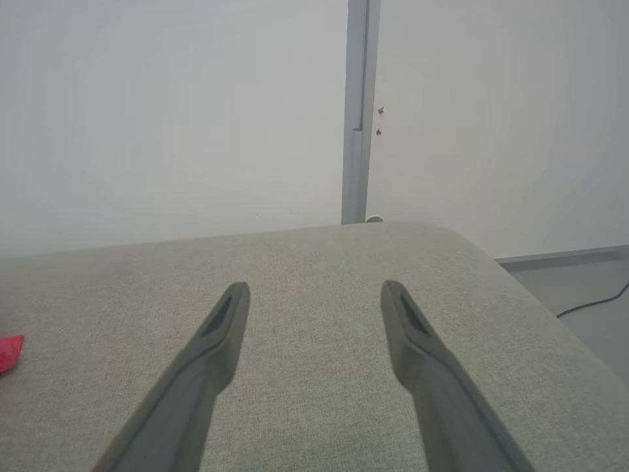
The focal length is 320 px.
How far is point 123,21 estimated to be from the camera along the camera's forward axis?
0.436m

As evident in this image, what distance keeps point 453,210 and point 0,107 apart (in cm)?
87.6

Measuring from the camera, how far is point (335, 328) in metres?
0.285

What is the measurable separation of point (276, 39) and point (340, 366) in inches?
18.64

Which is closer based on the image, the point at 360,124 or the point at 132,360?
the point at 132,360

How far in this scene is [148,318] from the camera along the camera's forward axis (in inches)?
11.49

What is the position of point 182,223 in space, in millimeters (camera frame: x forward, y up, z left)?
(594, 23, 243)

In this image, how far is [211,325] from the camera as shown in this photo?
85mm

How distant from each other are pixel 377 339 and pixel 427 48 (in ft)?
1.854

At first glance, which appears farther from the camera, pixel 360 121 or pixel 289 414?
pixel 360 121

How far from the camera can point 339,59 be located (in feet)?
1.720

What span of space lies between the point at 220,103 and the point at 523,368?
518 millimetres

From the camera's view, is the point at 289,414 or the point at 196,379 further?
the point at 289,414

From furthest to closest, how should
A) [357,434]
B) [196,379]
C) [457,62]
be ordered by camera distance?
[457,62] → [357,434] → [196,379]

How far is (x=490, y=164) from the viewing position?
2.466 ft

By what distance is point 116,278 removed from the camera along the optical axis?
34.7cm

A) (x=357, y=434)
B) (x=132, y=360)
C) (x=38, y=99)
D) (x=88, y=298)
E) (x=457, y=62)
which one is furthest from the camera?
(x=457, y=62)

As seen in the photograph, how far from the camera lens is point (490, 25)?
604 millimetres

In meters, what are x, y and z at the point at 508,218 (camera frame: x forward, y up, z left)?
(0.841, 0.045, -0.499)

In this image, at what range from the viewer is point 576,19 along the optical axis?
635mm

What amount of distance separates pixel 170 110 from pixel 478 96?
0.594 m

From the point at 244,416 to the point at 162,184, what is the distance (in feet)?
1.489

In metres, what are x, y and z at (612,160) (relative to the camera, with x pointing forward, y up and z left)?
(0.827, 0.196, -0.771)
